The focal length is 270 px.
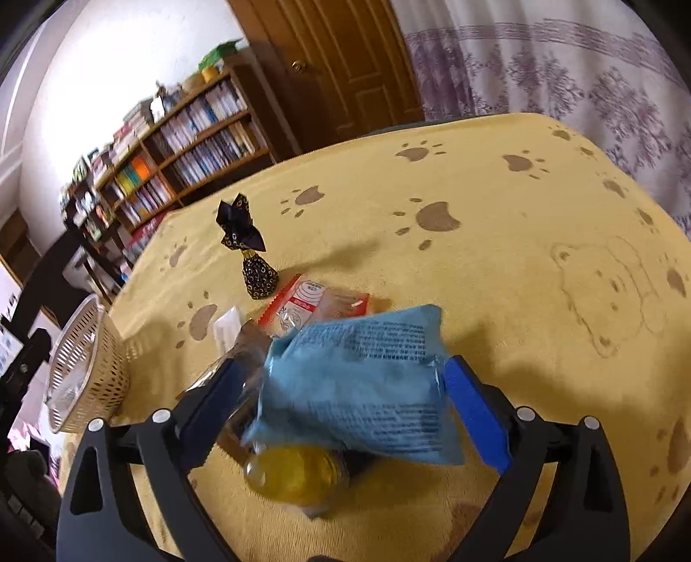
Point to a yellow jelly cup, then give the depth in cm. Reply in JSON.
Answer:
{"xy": [294, 476], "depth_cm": 9.0}

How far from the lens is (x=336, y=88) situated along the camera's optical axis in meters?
1.19

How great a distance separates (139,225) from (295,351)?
2452mm

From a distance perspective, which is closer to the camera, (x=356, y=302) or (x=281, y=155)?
(x=356, y=302)

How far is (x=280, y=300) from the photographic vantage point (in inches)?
7.47

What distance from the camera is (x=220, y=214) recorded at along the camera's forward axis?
0.18m

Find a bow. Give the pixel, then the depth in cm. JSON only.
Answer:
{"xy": [255, 268], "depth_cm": 22.0}

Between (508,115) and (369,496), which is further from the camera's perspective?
(508,115)

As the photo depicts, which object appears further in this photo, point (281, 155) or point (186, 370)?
point (281, 155)

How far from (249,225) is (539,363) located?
0.22 metres

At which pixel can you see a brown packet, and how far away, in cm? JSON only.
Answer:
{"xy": [246, 346], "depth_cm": 15.9}

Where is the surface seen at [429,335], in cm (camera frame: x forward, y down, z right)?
(12.0, 2.4, 4.1)

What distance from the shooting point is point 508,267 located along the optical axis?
6.51 inches

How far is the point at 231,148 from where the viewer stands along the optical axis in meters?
1.33

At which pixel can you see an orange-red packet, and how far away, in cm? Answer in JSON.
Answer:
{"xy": [311, 303], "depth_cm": 17.6}

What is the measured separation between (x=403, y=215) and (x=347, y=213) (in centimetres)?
6.1

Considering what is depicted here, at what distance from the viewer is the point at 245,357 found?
6.10 inches

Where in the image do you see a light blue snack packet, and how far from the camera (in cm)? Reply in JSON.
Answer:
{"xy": [359, 381], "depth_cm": 10.6}

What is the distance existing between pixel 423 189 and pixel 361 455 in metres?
0.24

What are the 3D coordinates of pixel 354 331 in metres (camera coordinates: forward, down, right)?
(0.121, 0.021, 0.005)

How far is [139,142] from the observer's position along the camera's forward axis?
3.803ft

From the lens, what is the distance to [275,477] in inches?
3.50
